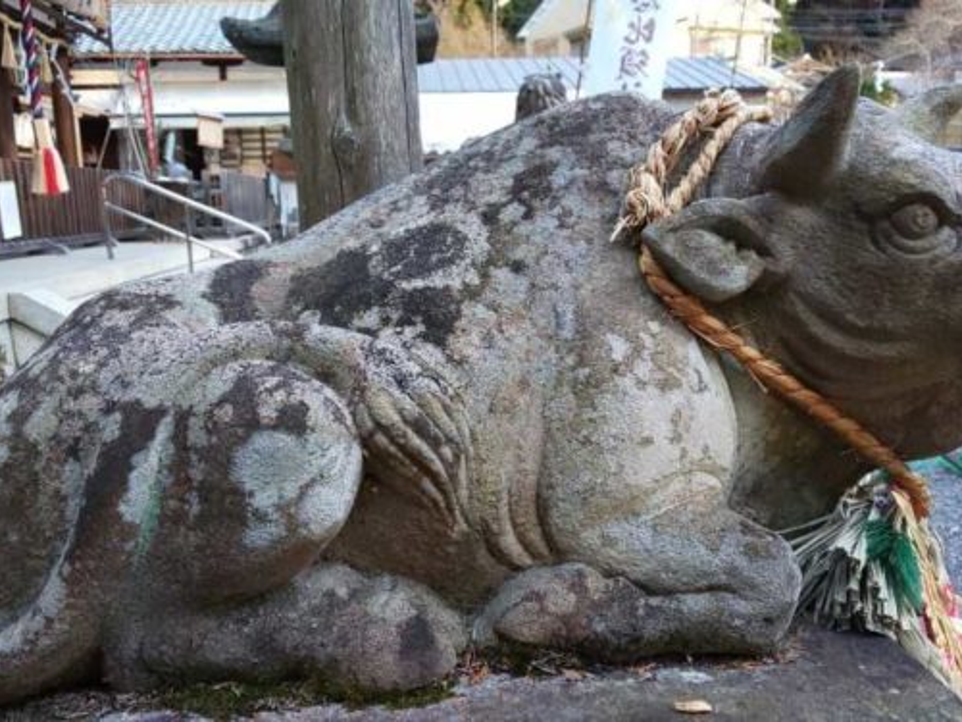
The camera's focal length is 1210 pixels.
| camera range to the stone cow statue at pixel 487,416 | 1.199 m. |
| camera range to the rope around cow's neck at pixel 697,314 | 1.228 m. |
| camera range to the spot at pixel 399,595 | 1.186 m. |
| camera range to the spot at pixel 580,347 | 1.224 m. |
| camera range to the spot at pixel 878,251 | 1.188 m. |
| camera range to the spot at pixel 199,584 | 1.138 m. |
